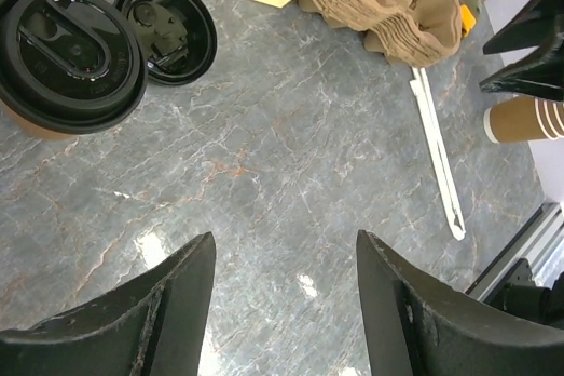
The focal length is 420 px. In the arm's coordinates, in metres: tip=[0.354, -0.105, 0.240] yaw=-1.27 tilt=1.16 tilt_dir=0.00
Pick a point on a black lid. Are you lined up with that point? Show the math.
Black lid: pixel (60, 57)
Spot straight below the gripper: (121, 257)
Error right in the image ≈ -0.066 m
Error up in the image ≈ 0.106 m
Image right, in the arm's axes = (cos(yaw), sin(yaw)) = (cos(-1.27), sin(-1.27)) = (0.296, -0.955)
Image up, in the arm's axes = (-sin(yaw), cos(yaw)) = (0.955, 0.296)
Move = error right × image right + error up × image up = -0.066 × (0.296, -0.955) + 0.106 × (0.955, 0.296) = (0.082, 0.094) m
Target = tip + move = (0.354, -0.105) + (0.082, 0.094) = (0.436, -0.011) m
Length of the move = √(0.082² + 0.094²) = 0.125 m
Lined up (within 0.02 m)? 0.125 ≥ 0.02, so no
